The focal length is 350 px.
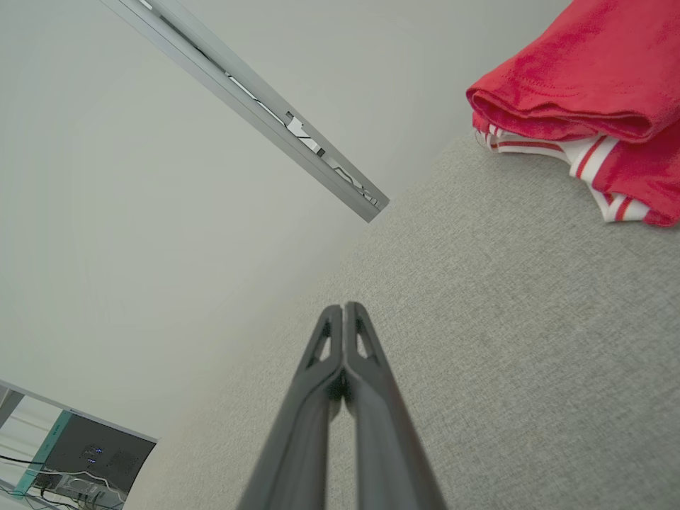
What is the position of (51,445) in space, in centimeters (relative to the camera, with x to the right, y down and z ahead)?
(-116.8, 76.6, 130.9)

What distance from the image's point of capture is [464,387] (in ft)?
0.60

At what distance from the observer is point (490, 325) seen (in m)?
0.20

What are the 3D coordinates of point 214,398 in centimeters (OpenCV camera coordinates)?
(-18.1, 20.6, 48.5)

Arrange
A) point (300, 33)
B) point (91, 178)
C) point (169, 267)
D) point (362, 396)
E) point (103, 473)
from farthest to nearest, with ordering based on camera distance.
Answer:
point (103, 473) > point (169, 267) > point (91, 178) > point (300, 33) > point (362, 396)

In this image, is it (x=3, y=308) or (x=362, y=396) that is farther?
(x=3, y=308)

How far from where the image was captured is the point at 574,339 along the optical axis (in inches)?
6.18

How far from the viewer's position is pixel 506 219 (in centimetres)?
23.8

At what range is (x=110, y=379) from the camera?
930 millimetres

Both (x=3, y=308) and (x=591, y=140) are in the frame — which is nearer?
(x=591, y=140)

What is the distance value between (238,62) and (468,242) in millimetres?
547

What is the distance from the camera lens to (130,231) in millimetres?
731

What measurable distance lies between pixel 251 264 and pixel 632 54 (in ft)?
2.35

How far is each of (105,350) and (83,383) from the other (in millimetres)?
160

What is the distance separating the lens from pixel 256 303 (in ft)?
2.76

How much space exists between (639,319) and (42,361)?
1.21 m

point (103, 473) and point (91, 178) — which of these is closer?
point (91, 178)

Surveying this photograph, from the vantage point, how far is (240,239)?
0.76 m

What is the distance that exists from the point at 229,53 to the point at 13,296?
741 mm

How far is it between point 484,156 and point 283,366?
0.927ft

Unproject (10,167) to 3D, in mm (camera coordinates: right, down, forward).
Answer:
(-621, -166, 649)

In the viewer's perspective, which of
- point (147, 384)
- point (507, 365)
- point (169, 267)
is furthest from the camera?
point (147, 384)

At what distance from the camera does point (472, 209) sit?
10.80 inches
